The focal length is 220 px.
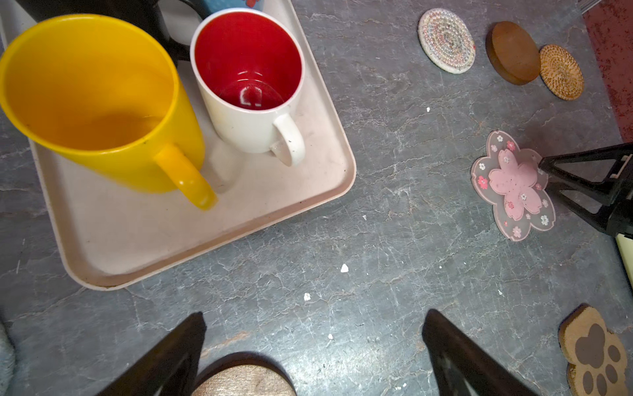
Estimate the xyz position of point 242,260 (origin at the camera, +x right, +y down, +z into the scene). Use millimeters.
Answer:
(-70, 58, 217)

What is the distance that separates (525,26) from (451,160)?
1.131 ft

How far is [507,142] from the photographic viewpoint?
346mm

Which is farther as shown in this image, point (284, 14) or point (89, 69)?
point (284, 14)

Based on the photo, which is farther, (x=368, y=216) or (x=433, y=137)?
(x=433, y=137)

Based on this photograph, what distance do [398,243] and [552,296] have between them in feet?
0.81

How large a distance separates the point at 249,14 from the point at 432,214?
10.90 inches

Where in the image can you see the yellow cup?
[96,96]

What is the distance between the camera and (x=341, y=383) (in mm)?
219

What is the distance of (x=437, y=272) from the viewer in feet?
0.89

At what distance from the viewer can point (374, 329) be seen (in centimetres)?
23.7

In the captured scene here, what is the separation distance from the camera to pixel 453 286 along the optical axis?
27.2cm

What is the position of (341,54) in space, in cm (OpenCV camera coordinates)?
(3.6, -17.6, 29.6)

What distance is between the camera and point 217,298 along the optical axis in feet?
0.68

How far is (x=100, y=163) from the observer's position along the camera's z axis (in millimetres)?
123

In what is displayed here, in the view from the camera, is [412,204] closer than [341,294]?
No

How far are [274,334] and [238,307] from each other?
41 millimetres

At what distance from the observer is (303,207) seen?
23.9cm
